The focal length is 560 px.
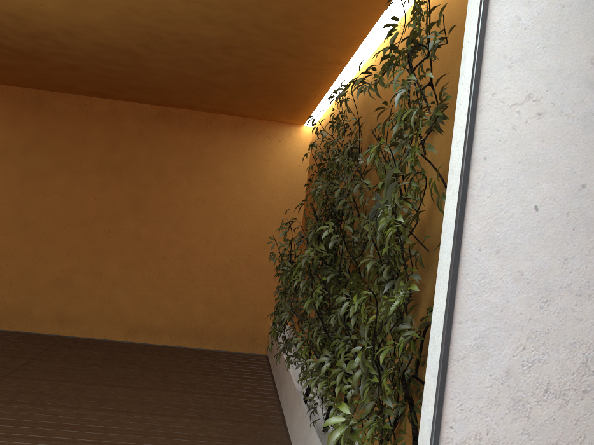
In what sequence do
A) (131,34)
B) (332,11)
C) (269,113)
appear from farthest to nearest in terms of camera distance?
(269,113), (131,34), (332,11)

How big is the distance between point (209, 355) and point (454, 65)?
203 inches

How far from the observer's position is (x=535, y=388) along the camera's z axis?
5.36 ft

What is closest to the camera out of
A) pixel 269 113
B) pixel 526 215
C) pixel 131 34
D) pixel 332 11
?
pixel 526 215

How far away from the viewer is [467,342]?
1.61m

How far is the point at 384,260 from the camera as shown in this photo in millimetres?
2198

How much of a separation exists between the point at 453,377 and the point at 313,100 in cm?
463

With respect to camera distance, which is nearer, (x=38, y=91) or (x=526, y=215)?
(x=526, y=215)

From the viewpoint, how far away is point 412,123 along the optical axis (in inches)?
70.0

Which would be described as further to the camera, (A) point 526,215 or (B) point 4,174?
(B) point 4,174

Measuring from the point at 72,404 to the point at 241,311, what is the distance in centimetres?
294

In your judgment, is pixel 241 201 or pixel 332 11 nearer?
pixel 332 11

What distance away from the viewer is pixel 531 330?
1634 millimetres

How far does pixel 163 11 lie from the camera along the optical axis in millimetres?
3857

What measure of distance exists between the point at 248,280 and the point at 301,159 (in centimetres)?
171

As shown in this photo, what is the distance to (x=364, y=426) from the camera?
2102mm

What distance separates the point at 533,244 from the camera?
1635 millimetres

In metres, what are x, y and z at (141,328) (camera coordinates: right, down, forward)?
(-1.97, 1.34, 7.07)

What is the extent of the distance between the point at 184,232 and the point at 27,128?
7.57 ft

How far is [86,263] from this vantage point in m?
7.00

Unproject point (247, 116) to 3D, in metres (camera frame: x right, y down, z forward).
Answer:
(-0.63, -1.34, 7.16)

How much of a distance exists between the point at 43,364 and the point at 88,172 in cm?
251

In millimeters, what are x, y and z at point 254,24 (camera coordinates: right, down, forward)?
(-295, -1371, 3908)
